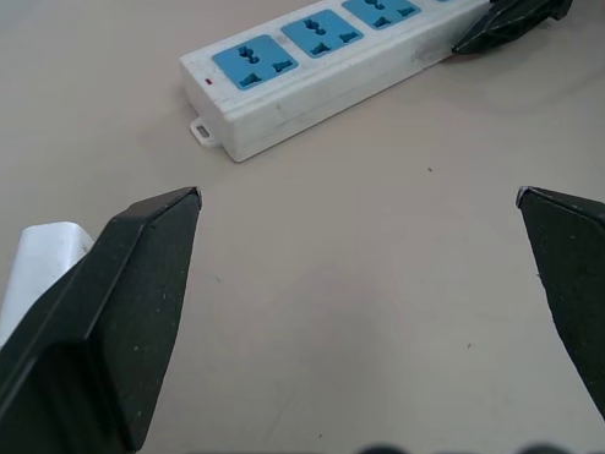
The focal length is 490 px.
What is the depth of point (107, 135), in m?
0.26
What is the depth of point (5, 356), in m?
0.06
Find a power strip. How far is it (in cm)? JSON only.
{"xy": [278, 77], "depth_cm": 23.1}
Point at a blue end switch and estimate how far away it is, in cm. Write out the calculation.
Position in the image: (259, 59)
Endpoints: (225, 74), (283, 49)
Span in pixels = sqrt((283 - 225)**2 + (74 - 49)**2) = 63 px
Actual span ~ 3.2 cm
Depth = focal length * actual span / span in pixels = 490 * 3.2 / 63 = 24.9 cm
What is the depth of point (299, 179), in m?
0.24
